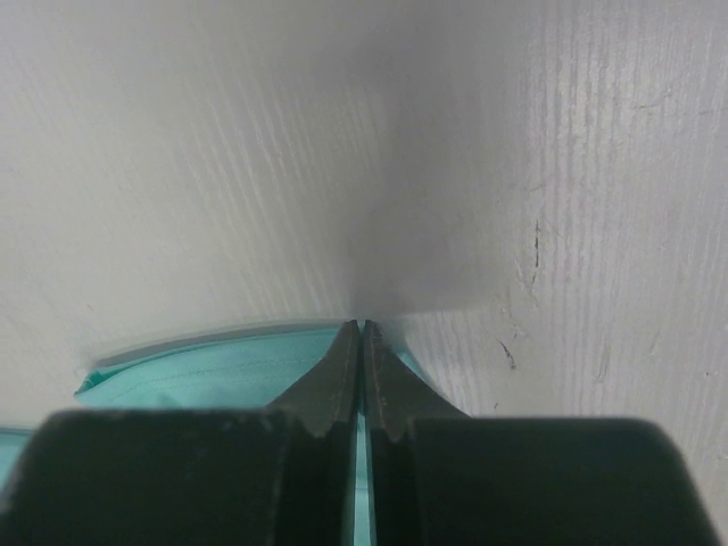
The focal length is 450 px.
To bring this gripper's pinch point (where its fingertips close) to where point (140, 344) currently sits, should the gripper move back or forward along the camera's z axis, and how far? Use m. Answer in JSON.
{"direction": "forward", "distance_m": 0.040}

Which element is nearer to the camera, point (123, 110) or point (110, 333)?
point (123, 110)

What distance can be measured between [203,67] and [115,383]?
150 mm

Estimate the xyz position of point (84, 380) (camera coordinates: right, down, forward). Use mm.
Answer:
(-132, 48, 207)

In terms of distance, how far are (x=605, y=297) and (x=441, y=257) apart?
5.1cm

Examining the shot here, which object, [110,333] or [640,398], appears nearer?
[640,398]

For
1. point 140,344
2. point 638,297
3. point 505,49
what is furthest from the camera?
point 140,344

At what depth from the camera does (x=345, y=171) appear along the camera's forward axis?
12.9 centimetres

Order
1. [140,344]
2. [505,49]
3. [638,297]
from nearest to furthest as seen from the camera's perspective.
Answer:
[505,49] → [638,297] → [140,344]

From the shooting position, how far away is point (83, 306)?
7.29 inches

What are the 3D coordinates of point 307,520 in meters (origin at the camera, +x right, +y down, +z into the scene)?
(-0.006, 0.025, 0.046)

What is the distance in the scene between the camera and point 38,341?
0.205m

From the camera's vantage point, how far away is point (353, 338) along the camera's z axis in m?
0.127

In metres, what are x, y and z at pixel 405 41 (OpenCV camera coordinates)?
(0.010, -0.058, 0.108)

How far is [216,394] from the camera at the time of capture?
19.1 centimetres

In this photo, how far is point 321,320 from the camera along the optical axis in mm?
161

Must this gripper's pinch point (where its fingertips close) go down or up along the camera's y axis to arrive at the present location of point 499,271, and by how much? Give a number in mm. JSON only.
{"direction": "up", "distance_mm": 20}

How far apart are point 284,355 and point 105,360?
0.093 m

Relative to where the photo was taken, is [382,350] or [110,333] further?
[110,333]

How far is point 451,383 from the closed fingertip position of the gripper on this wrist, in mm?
42

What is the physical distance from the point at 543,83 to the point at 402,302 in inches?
3.01

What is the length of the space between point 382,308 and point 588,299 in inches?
2.55

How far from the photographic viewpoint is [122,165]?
144 millimetres

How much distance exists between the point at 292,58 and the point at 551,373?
128 mm

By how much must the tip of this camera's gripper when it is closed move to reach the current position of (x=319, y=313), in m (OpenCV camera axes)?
(-0.015, -0.005, 0.010)

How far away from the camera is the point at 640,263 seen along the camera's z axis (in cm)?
12.5

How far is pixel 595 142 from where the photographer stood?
11.1 centimetres
